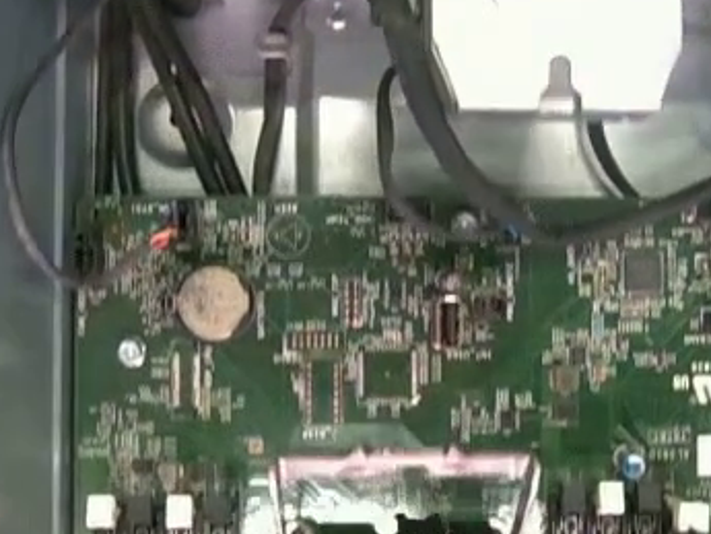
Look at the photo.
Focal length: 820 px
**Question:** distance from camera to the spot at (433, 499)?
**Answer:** I'd estimate 23.8 centimetres.

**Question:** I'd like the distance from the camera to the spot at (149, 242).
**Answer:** 21.9 centimetres from the camera.

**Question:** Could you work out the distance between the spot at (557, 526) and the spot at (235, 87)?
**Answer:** It's about 16.4 centimetres.

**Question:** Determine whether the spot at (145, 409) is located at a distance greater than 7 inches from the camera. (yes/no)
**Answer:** Yes

